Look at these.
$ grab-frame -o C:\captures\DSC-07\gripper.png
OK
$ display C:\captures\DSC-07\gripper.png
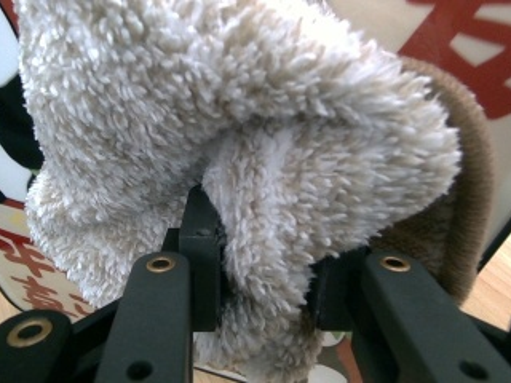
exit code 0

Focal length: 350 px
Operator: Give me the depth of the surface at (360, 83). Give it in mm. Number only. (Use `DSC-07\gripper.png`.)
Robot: 65
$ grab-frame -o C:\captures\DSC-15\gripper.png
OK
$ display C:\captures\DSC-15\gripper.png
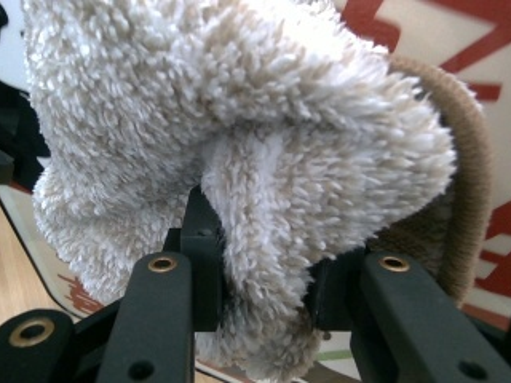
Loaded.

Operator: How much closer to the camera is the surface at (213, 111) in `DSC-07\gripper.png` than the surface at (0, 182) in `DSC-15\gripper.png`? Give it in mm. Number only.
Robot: 116
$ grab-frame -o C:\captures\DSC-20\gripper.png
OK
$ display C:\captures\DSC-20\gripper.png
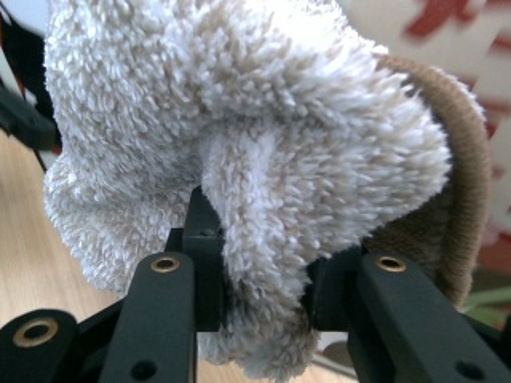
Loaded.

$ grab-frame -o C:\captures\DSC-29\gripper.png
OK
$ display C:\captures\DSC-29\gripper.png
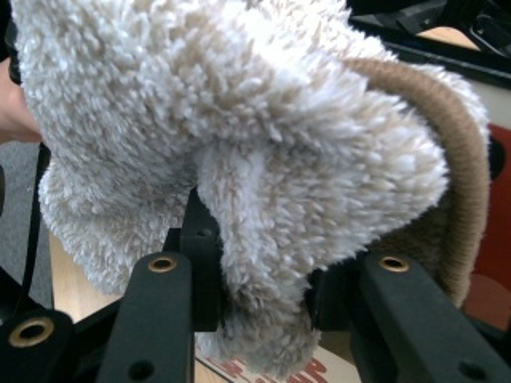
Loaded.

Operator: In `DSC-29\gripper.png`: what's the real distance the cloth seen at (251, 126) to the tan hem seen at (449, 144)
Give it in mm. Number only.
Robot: 37
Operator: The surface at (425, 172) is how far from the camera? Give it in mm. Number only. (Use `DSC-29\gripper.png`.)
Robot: 64
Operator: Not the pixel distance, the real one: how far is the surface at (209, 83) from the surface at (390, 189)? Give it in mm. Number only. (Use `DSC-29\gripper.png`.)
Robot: 38
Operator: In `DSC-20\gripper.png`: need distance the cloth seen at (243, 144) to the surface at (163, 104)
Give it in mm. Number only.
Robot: 19
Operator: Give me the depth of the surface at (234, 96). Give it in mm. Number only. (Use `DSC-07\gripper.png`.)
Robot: 69
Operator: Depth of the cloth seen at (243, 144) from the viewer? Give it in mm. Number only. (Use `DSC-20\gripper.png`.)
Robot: 76
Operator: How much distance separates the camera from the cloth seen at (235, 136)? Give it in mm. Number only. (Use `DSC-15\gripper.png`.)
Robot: 78
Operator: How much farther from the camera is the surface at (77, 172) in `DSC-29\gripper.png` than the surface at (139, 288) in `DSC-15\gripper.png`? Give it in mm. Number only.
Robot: 27
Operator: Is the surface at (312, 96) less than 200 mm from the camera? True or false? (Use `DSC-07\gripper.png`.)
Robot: true
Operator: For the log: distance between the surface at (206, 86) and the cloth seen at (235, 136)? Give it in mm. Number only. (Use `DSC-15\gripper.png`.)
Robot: 13
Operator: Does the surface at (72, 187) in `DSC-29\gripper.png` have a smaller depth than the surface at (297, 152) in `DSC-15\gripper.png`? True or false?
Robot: false
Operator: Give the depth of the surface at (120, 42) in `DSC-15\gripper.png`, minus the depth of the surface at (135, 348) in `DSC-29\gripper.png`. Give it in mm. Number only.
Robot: 21
